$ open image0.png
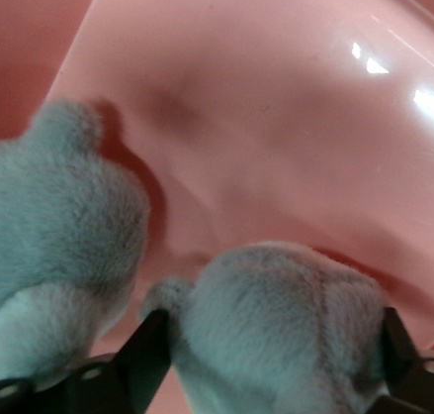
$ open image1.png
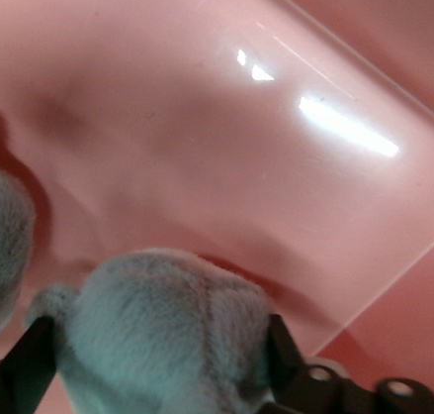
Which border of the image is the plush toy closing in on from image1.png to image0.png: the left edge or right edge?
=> right edge
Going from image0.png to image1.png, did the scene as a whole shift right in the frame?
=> no
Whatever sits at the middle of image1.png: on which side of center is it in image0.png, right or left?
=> right
